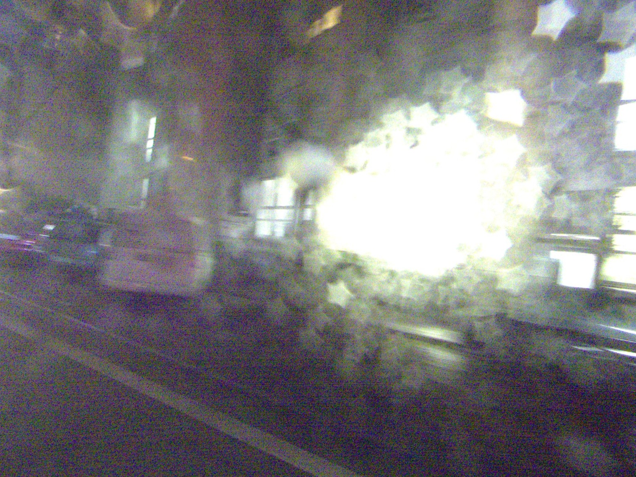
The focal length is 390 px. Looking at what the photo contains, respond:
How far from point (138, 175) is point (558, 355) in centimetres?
2751

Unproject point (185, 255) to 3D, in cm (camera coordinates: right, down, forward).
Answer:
(-240, 31, 704)

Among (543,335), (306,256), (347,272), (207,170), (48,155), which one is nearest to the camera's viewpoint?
(543,335)

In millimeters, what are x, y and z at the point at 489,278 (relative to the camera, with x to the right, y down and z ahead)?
(5038, 1126, 11659)

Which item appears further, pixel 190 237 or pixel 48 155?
pixel 48 155

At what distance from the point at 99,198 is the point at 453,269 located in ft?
97.3

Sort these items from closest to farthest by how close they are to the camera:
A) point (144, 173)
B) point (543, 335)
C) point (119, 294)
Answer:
point (543, 335) < point (119, 294) < point (144, 173)

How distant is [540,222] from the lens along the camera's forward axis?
1305 centimetres

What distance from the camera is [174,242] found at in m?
6.98

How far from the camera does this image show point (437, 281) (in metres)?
10.5

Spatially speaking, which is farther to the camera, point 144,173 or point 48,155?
point 48,155

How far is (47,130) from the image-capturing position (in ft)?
101

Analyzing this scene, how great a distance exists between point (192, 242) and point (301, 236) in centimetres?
203

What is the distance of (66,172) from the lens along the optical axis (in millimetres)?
31584

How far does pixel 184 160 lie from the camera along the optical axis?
753 inches

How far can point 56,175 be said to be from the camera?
1228 inches

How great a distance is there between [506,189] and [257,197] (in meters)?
11.5

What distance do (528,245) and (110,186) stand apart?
84.8 ft

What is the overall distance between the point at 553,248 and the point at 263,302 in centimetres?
1158

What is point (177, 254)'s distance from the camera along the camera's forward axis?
7.04 meters

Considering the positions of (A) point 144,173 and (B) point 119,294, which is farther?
(A) point 144,173

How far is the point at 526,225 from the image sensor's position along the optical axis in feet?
41.2

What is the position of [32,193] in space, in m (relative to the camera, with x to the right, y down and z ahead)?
(-22.46, -3.36, 30.34)
